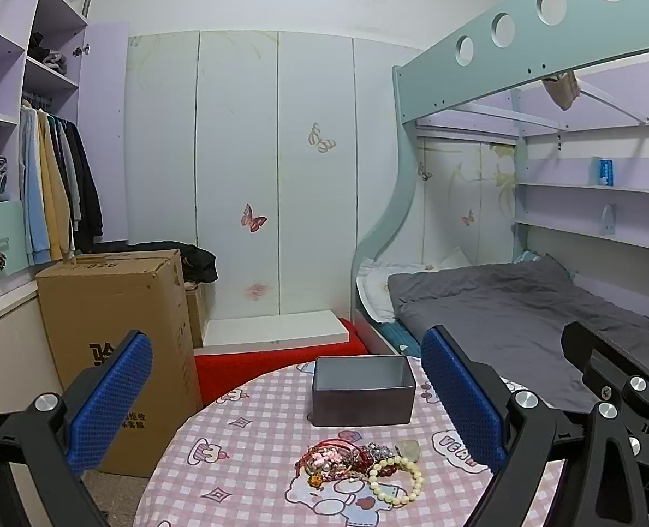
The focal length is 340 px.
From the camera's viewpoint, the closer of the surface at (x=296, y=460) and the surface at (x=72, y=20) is the surface at (x=296, y=460).
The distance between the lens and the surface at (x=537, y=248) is 186.9 centimeters.
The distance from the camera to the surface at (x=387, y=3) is 149.9 centimeters.
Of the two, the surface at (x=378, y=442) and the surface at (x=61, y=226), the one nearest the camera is the surface at (x=378, y=442).
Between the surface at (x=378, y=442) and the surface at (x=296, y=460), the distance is 11.2 centimeters.
